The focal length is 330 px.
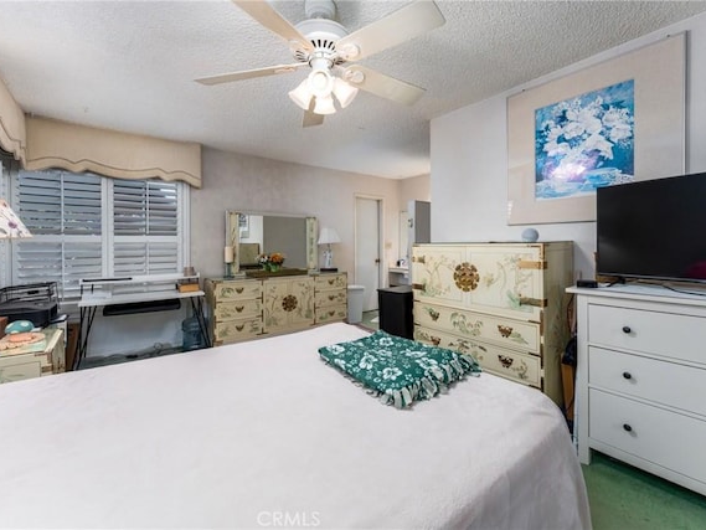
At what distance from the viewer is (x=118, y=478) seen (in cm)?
80

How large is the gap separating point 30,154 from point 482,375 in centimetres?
423

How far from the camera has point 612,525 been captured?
1.41m

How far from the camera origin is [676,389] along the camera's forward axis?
59.6 inches

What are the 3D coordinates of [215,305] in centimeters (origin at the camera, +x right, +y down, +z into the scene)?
(-154, 46, 374)

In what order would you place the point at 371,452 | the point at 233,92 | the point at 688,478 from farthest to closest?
the point at 233,92, the point at 688,478, the point at 371,452

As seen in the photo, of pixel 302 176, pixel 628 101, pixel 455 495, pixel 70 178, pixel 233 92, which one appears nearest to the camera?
pixel 455 495

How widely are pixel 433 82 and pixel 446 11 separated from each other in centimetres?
77

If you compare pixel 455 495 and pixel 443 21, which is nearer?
pixel 455 495

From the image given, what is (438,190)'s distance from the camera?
10.4 feet

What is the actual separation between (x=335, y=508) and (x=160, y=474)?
0.45 m

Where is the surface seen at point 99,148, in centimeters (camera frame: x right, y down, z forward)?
(-258, -120, 343)

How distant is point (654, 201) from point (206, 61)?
2852 mm

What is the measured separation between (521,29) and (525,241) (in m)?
1.32

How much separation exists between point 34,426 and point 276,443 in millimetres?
767

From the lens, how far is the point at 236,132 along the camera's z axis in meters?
3.56

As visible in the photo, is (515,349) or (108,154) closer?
(515,349)

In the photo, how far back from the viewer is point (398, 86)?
1811 mm

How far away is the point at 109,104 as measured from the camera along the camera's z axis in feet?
9.53

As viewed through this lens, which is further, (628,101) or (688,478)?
(628,101)

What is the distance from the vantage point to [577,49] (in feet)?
6.82

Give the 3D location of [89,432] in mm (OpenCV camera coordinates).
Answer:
(-778, 496, 997)

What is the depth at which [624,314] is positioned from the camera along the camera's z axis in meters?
1.67
